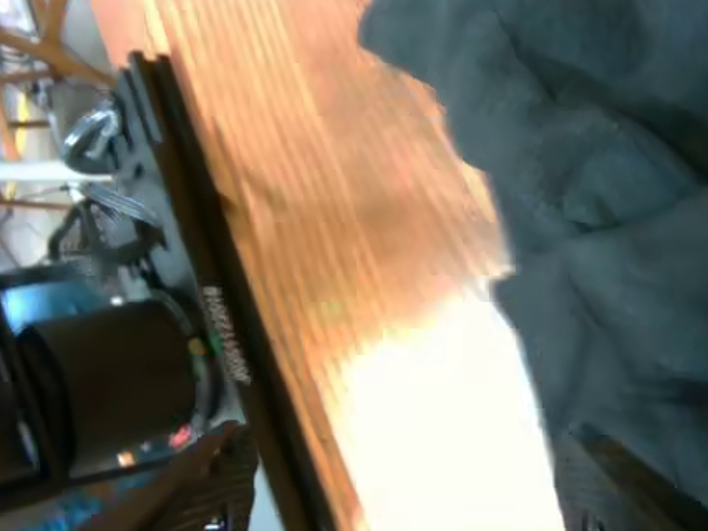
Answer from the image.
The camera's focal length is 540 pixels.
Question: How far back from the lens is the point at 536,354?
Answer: About 162 mm

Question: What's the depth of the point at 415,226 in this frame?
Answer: About 190 mm

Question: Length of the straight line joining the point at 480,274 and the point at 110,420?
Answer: About 151 mm

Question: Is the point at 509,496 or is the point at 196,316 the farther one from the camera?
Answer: The point at 196,316

